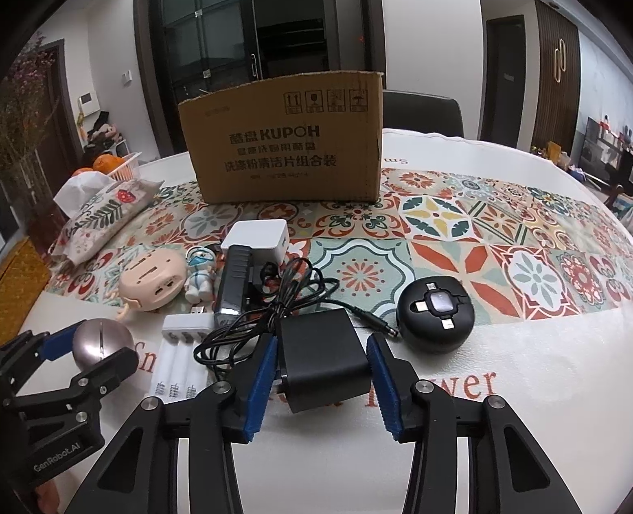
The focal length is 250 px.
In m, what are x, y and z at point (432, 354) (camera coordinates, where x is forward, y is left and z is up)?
(0.140, -0.074, -0.061)

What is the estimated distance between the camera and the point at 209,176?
283mm

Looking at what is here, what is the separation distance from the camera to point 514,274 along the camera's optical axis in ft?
0.593

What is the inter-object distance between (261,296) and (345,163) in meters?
0.161

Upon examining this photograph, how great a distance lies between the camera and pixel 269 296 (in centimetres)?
16.7

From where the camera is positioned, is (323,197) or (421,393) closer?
(421,393)

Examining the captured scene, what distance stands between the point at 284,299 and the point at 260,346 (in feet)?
0.161

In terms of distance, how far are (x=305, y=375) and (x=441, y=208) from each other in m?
0.254

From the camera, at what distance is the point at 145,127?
132.2 cm

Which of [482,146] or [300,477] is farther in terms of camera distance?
[482,146]

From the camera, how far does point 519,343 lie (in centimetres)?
13.1

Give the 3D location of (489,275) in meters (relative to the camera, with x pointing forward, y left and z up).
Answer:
(0.184, -0.153, -0.014)

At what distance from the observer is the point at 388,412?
7.3cm

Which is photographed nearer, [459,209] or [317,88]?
[317,88]

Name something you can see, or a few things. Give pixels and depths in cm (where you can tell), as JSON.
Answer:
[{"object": "black round cable hub", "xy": [436, 316]}, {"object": "black power adapter", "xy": [322, 361], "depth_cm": 10.4}, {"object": "patterned runner", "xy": [480, 247], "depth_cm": 21.2}]

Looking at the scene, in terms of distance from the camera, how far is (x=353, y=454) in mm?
100

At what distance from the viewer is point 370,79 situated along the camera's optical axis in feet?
0.593

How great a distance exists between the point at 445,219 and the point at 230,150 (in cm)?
25.3
